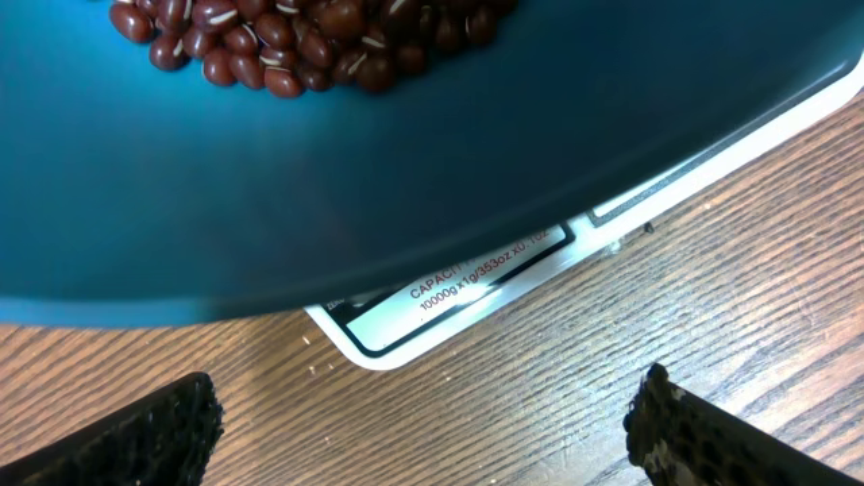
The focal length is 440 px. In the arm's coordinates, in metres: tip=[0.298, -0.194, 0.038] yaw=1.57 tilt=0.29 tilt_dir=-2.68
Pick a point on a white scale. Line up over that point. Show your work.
White scale: at (385, 324)
Where the gripper would land: (444, 340)
Offset right in the image: about -0.017 m
Offset up in the image: about 0.005 m
Image right, in the arm's axes = (cos(yaw), sin(yaw)) = (cos(1.57), sin(1.57)) = (0.001, 1.000)
Image up, in the arm's axes = (-sin(yaw), cos(yaw)) = (-1.000, 0.001)
Move = offset right * image right + offset up * image up = -0.017 * (0.001, 1.000) + 0.005 * (-1.000, 0.001) = (-0.005, -0.017) m
Target = tip + move = (0.298, -0.194) + (-0.005, -0.017) = (0.293, -0.211) m
Length of the move = sqrt((-0.005)^2 + (-0.017)^2) = 0.018 m
Lined up before the move (within 0.02 m)? 0.018 < 0.02, so yes
